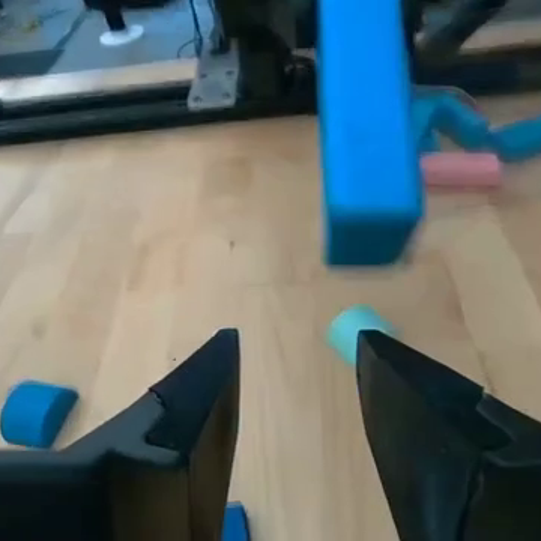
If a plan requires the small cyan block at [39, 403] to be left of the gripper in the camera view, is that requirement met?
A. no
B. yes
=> B
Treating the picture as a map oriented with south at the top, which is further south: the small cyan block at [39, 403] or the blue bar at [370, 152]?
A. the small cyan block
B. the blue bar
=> B
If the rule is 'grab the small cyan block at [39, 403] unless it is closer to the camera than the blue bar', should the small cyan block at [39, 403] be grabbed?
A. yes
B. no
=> A
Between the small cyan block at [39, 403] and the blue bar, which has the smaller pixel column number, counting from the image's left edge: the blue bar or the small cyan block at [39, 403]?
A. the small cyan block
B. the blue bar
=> A
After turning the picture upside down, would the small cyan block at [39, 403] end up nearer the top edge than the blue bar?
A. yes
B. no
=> A
